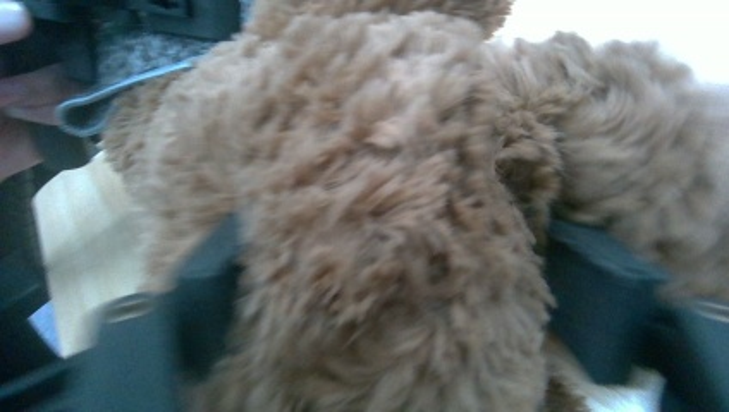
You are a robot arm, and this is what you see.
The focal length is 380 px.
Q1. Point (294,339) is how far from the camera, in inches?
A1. 2.9 in.

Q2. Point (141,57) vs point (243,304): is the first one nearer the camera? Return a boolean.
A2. False

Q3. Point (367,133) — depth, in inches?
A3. 3.0 in.

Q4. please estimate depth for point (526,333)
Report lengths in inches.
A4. 3.0 in.

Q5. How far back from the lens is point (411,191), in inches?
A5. 2.9 in.

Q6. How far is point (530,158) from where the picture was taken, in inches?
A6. 3.3 in.

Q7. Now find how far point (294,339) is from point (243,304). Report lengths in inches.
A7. 0.5 in.

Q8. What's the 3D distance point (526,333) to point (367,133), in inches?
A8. 2.1 in.

